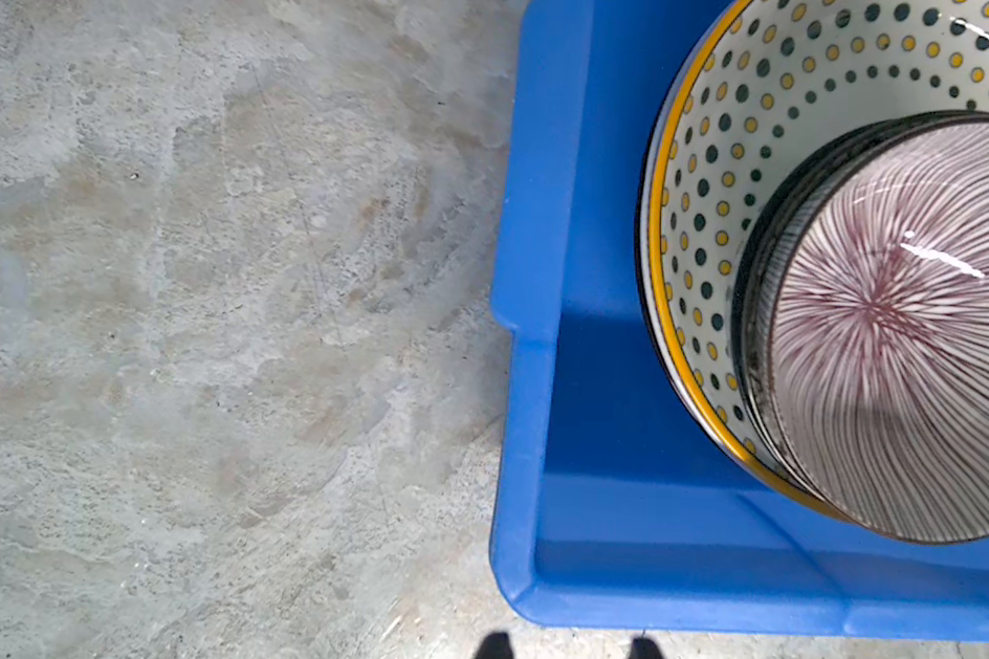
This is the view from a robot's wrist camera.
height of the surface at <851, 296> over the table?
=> About 7 centimetres
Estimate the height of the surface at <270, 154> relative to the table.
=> About 0 centimetres
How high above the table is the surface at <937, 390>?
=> About 8 centimetres
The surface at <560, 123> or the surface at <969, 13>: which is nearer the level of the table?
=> The surface at <969, 13>
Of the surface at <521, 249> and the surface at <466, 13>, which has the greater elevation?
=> The surface at <521, 249>
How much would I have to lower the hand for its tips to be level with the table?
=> About 20 centimetres
